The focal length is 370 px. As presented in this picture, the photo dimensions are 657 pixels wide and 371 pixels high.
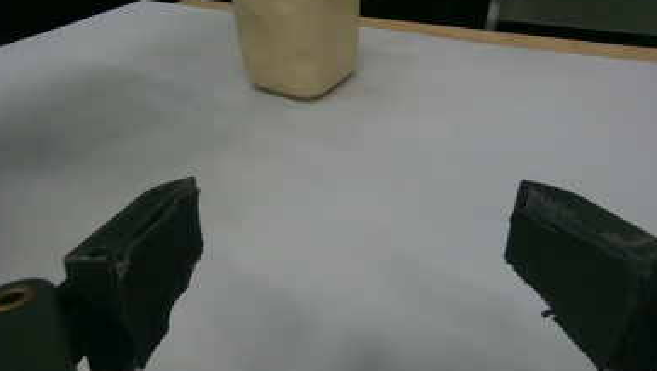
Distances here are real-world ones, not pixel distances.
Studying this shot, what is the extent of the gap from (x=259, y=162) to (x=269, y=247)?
0.074 m

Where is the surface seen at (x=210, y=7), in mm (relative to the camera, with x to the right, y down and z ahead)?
(-192, -289, 586)

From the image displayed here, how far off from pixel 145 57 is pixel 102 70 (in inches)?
1.85

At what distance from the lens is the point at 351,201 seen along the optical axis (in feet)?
0.702

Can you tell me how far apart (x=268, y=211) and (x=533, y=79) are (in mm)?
256

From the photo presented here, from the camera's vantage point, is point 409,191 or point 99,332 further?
point 409,191

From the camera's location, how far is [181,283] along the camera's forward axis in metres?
0.081

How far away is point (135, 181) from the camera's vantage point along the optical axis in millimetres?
238

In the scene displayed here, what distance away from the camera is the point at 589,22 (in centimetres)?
141.5

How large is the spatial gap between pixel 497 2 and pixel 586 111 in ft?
4.851

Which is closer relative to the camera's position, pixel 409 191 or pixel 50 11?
pixel 409 191

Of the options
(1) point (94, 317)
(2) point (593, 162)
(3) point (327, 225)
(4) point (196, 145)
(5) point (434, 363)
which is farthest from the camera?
(4) point (196, 145)

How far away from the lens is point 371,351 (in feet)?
0.489

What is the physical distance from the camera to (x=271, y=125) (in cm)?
28.2

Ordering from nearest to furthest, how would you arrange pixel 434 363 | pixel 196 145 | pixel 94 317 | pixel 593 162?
pixel 94 317 < pixel 434 363 < pixel 593 162 < pixel 196 145

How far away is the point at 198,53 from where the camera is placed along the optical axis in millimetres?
406

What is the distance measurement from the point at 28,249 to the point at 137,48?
0.313m

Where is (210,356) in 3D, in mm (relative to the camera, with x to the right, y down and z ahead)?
(-48, 70, 150)

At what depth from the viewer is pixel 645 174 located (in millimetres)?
219

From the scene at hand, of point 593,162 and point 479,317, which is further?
point 593,162

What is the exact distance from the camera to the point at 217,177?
0.237m

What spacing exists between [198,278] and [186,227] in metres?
0.108

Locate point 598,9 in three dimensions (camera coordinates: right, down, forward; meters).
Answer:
(0.994, -0.651, 1.377)
